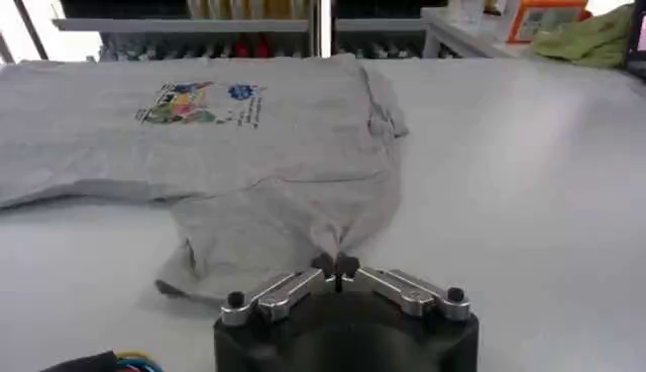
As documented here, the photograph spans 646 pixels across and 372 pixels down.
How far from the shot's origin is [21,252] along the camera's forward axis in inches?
9.23

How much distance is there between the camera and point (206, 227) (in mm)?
255

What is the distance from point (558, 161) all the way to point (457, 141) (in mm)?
103

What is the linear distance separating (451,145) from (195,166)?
0.887 feet

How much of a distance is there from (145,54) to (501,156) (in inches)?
55.67

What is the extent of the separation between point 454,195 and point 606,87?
1.452 ft

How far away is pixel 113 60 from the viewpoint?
1.276 m

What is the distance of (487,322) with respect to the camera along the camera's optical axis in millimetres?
199

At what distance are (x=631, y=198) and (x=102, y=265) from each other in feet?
1.437

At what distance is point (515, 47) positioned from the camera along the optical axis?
73.3 cm

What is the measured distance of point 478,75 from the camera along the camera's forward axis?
561mm

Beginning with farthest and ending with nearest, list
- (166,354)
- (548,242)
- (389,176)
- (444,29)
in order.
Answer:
(444,29) → (389,176) → (548,242) → (166,354)

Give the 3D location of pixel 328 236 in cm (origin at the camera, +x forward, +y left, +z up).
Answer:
(24.7, -0.1, -3.2)

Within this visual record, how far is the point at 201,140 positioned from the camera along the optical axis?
36.3 centimetres

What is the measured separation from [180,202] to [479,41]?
78.4cm

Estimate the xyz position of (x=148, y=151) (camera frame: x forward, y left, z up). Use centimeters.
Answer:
(34.1, 18.3, 4.2)

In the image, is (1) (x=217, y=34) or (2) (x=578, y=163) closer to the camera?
(2) (x=578, y=163)

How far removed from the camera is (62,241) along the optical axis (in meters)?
0.243

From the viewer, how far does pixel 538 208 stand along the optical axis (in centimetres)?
28.4

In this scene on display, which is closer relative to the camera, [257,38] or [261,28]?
[261,28]

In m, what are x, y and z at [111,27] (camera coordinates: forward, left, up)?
(1.168, 0.762, 0.579)

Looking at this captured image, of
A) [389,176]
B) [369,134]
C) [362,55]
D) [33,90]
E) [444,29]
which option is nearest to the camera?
[389,176]

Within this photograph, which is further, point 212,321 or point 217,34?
point 217,34
